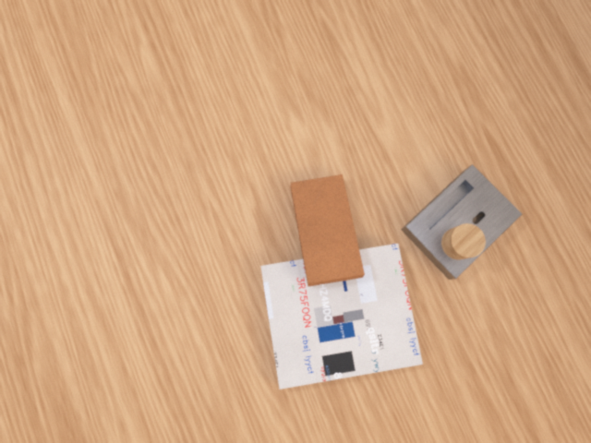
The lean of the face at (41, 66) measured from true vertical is 90 deg.
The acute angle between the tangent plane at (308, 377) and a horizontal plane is 0 deg.
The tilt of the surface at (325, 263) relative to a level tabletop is 11 deg.
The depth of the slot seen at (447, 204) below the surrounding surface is 10 mm.
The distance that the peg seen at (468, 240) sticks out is 24 mm.
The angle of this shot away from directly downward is 9 deg.
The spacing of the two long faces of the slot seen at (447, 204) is 11 mm.
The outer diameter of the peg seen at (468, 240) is 29 mm.
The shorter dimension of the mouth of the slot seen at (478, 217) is 6 mm.
